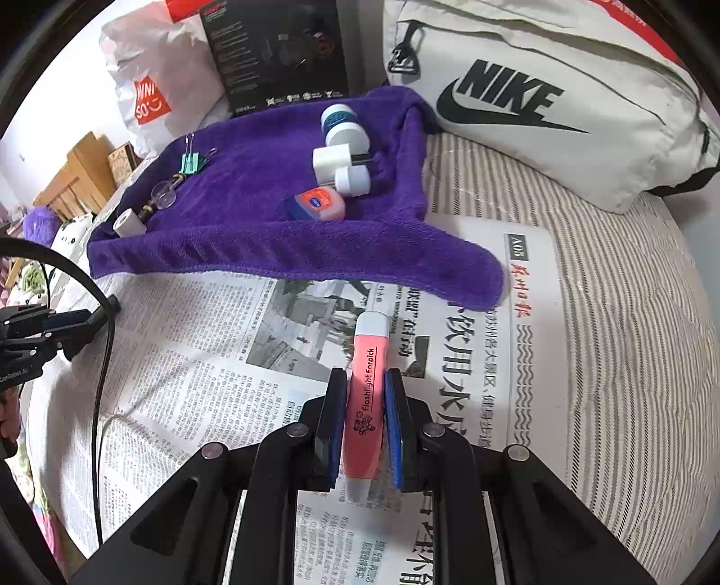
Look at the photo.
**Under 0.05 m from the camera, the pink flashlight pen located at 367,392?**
No

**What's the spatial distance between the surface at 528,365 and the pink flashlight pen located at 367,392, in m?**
~0.083 m

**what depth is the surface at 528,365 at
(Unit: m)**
~0.123 m

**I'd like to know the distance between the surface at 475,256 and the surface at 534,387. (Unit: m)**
~0.073 m

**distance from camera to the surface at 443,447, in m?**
~0.070 m

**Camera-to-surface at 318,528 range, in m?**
~0.091 m

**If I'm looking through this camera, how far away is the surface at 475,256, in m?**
~0.128 m

